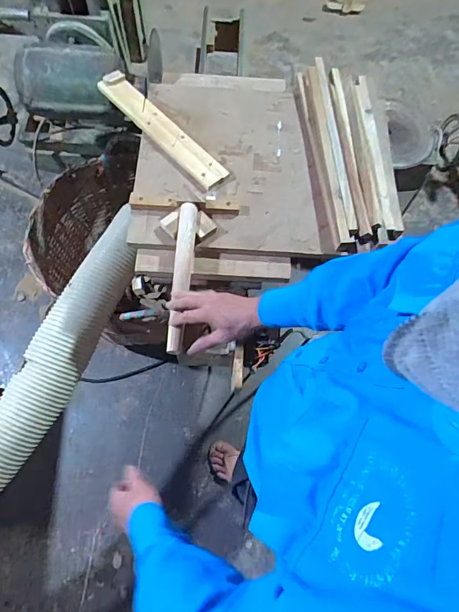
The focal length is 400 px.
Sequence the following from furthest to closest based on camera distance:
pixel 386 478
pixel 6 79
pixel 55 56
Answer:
pixel 6 79 → pixel 55 56 → pixel 386 478

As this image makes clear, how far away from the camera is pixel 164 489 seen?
1441 mm

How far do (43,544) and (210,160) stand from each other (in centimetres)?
137.2

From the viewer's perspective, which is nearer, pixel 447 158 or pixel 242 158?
pixel 242 158

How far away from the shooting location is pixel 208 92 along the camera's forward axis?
3.428 feet

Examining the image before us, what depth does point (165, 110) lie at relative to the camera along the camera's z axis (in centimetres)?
101.6

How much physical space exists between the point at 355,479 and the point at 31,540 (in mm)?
1508

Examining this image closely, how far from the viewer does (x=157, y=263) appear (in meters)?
0.89

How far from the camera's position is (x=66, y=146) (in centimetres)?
146.8

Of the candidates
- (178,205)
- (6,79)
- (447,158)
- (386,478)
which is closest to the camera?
(386,478)

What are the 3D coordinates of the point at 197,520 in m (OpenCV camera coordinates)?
(-0.115, 0.761, 1.414)

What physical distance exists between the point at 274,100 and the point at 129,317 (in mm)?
693

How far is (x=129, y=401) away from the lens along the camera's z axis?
156.9cm

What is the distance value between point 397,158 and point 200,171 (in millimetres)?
893

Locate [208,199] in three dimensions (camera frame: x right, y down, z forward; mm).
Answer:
(-49, -243, 909)

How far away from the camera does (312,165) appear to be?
0.98 metres

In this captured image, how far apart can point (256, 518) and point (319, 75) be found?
106.0 cm

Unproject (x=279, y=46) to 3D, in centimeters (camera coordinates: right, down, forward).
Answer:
(30.7, -160.9, 247.5)

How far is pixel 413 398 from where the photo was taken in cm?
27.6

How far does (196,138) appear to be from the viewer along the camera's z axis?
3.258 ft

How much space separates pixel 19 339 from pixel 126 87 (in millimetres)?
1117

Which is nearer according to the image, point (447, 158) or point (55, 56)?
point (55, 56)

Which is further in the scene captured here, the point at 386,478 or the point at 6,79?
the point at 6,79
